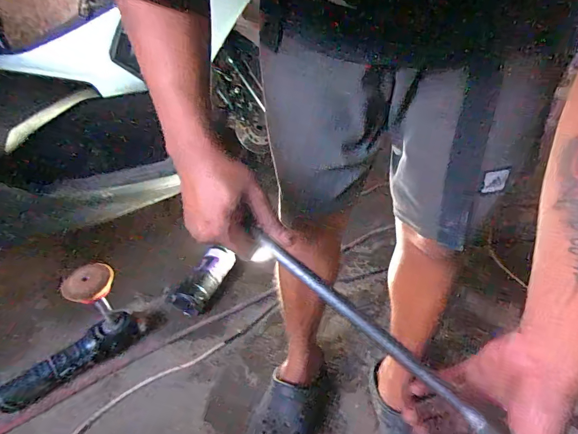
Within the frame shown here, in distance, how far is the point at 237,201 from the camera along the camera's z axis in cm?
36.2

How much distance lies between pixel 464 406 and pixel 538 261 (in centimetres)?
13.5

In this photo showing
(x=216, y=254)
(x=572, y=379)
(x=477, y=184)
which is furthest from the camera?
(x=216, y=254)

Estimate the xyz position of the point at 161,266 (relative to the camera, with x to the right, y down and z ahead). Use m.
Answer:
(-0.348, 0.134, 1.032)

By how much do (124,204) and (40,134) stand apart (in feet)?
0.75

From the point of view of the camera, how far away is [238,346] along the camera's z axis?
0.88 m

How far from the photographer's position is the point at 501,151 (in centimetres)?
40.9

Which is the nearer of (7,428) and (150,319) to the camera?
(7,428)

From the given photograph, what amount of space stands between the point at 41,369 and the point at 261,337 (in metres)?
0.46

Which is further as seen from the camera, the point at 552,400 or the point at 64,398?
the point at 64,398

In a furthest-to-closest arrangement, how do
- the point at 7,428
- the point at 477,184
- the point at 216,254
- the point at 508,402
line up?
the point at 216,254
the point at 7,428
the point at 477,184
the point at 508,402

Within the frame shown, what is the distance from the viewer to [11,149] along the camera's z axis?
77.8cm

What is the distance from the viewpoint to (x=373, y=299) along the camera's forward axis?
0.97 metres

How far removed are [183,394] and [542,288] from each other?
0.72 metres

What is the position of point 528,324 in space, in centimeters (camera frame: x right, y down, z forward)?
(19.8, 8.9, 30.4)

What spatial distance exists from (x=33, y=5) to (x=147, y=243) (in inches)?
41.99

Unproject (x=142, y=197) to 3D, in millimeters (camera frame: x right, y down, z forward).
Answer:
(-385, -51, 994)

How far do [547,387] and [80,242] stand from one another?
930 mm

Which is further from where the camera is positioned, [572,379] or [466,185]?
[466,185]

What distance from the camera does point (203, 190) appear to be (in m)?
0.37

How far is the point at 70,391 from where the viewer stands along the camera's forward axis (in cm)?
77.1

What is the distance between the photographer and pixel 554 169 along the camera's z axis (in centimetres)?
28.0

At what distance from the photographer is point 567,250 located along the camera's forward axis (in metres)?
0.27
